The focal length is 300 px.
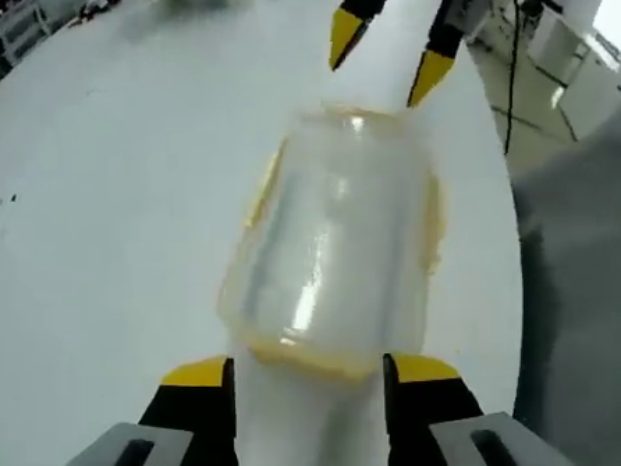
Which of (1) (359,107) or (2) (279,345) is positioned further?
(1) (359,107)

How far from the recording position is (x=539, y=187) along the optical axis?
10.47 inches

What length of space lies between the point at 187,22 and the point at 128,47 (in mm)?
127

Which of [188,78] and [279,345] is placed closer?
[279,345]

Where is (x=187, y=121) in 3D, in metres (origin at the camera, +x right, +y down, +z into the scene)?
(-0.141, -0.126, 0.299)

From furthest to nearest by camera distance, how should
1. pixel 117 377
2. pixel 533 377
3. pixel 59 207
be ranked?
pixel 59 207
pixel 533 377
pixel 117 377

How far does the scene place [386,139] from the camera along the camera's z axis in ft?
1.003

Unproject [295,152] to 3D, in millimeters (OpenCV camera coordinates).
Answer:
(-15, -80, 287)

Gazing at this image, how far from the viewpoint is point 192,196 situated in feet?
0.835

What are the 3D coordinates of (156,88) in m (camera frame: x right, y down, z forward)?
(-0.210, -0.196, 0.329)

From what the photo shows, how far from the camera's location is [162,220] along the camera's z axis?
9.48 inches

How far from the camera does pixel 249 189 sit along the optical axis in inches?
10.30

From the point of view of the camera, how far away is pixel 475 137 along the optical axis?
32.8cm

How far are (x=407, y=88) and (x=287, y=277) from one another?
12.19 inches

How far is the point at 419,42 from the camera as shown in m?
0.446

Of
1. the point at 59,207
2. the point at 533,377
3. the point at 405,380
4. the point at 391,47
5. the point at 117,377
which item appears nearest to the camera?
the point at 405,380

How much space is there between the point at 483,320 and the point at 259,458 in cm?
21.3

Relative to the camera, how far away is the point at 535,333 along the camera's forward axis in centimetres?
22.9

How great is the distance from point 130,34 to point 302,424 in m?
0.704

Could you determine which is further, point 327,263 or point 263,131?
point 263,131

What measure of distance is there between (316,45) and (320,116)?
0.183 m

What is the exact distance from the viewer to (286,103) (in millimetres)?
321

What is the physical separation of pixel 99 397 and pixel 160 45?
0.520 metres
